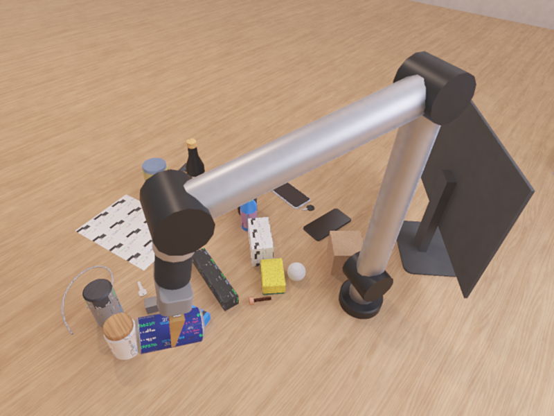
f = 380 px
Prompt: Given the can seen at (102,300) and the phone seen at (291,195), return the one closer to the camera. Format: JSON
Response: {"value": "can"}

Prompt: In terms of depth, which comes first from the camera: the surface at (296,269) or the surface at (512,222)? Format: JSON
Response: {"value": "surface at (512,222)"}

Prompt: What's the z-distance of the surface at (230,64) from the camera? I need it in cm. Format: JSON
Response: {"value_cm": 220}

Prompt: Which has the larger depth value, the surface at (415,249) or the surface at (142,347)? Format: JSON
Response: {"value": "surface at (415,249)"}

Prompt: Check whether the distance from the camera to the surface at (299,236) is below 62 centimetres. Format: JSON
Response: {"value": false}

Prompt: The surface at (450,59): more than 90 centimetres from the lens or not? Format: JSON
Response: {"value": true}

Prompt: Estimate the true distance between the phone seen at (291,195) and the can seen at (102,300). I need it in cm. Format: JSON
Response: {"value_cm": 70}

